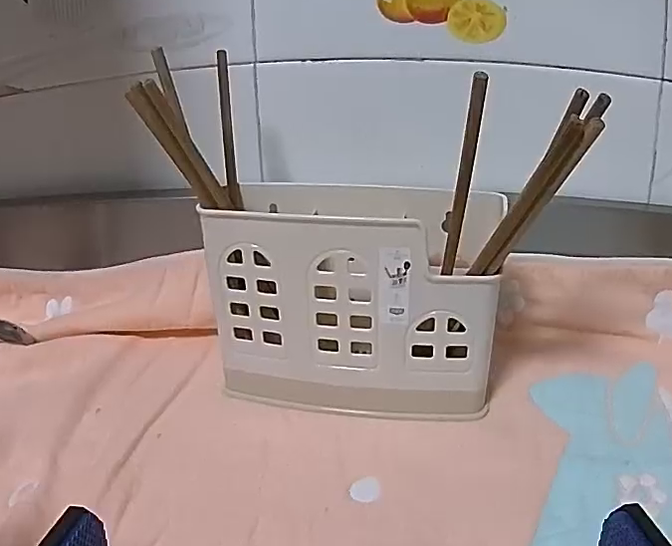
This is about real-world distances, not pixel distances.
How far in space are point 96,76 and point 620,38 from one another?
0.442 meters

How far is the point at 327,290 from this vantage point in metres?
0.383

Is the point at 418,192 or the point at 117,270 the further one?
the point at 117,270

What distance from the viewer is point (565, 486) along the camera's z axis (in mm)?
340

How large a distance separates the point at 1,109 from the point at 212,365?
13.20 inches

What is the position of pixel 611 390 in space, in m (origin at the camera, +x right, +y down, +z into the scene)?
(0.210, 0.085, 0.427)

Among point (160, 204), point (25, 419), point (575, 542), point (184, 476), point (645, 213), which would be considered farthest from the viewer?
point (160, 204)

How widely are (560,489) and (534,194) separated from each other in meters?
0.176

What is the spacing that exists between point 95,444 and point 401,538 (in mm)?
216

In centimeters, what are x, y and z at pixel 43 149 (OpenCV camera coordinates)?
(-28.1, -12.4, 53.8)

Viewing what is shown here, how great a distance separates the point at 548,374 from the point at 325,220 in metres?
0.221

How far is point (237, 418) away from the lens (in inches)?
16.27

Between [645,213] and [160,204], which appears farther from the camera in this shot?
[160,204]

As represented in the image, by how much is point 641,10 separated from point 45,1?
0.505m

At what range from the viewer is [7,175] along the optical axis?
1.818ft

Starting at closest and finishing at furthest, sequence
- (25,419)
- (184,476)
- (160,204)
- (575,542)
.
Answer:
(575,542) < (184,476) < (25,419) < (160,204)

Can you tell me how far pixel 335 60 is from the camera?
0.472 metres

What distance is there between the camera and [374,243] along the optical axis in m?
0.361

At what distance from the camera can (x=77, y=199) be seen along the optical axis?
529 mm

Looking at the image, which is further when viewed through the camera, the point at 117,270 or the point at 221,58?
the point at 117,270

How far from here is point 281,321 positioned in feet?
1.315

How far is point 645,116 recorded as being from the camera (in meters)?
0.445

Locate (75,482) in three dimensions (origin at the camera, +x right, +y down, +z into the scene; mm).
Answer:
(-168, 130, 351)
